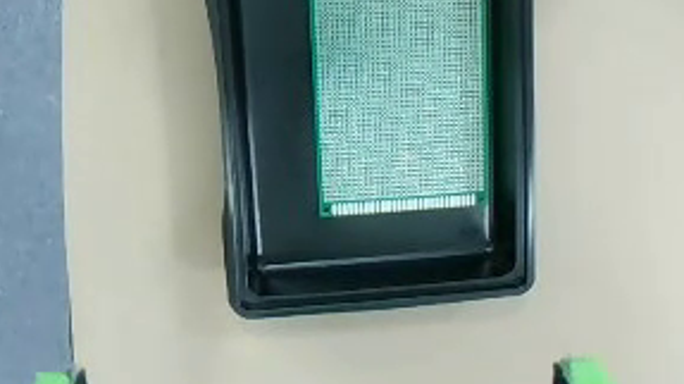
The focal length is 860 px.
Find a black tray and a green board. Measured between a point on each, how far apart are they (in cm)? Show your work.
Black tray: at (299, 258), depth ≈ 40.0 cm
Green board: at (399, 20), depth ≈ 38.1 cm
Offset across the image ≈ 11.9 cm
Depth offset = 40.0 − 38.1 = 1.9 cm
Distance = √(offset across the image² + depth offset²) = √(11.9² + 1.9²) = 12.1 cm
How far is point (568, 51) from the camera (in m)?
0.393
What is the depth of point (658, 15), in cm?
39.4
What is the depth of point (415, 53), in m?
0.385
